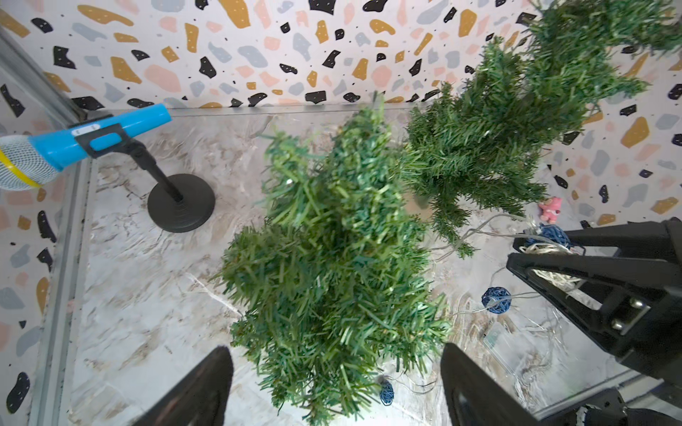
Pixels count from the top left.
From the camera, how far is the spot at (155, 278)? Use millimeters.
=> 414
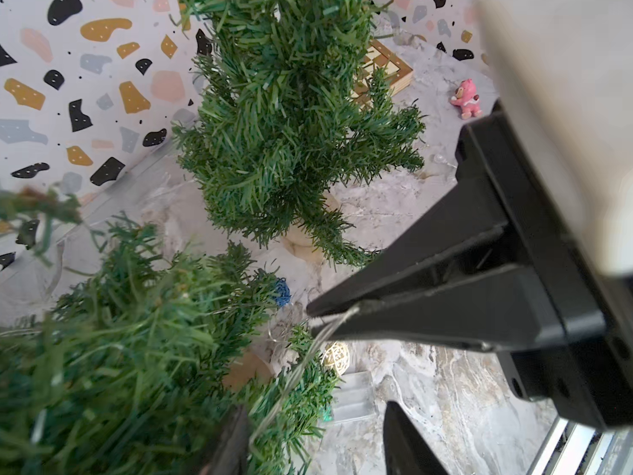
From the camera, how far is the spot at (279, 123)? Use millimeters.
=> 221
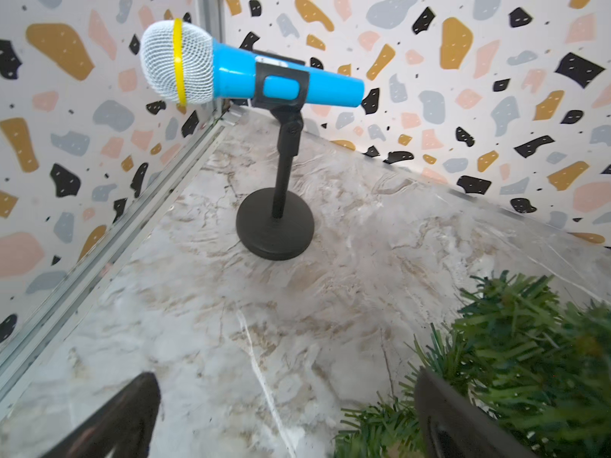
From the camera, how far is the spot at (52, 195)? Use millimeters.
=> 285
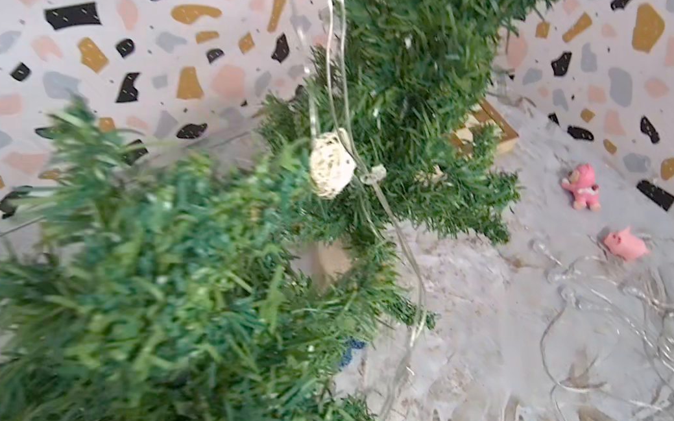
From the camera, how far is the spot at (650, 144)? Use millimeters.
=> 723
